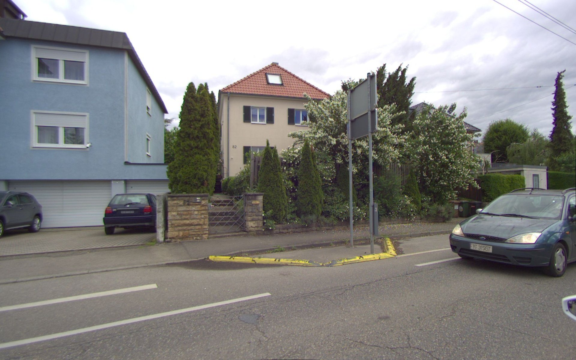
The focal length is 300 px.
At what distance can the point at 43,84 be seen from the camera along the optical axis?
12.9 meters

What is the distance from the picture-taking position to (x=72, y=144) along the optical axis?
1312 centimetres

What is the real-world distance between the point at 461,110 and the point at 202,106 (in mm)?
11037

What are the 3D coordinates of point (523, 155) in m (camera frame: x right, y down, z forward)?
(26.81, -2.91, 33.97)

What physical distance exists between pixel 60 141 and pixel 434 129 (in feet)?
55.6

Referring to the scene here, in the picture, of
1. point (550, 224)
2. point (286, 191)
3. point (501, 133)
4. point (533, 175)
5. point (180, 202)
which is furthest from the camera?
point (501, 133)

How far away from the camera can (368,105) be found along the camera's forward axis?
7.20 metres

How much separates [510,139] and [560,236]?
38.0 meters

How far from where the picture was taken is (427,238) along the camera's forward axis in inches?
328

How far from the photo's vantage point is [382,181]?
11.8 metres

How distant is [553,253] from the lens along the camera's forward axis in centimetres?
525

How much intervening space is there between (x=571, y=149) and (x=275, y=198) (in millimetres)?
28981

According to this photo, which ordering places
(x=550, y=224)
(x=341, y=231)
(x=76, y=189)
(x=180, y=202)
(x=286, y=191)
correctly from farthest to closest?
(x=76, y=189) → (x=286, y=191) → (x=341, y=231) → (x=180, y=202) → (x=550, y=224)

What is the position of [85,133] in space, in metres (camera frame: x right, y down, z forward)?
(-9.21, -2.09, 13.32)

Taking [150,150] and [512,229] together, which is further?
[150,150]

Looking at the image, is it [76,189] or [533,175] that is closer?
[76,189]

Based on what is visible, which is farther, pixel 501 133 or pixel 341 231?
pixel 501 133

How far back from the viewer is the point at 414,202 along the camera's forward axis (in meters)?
12.9

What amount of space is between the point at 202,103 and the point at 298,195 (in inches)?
168

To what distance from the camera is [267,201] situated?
31.3ft

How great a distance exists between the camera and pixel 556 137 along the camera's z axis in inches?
1097

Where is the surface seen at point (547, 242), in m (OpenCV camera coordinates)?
(4.44, 1.01, 5.10)

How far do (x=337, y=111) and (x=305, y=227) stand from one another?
16.4 feet
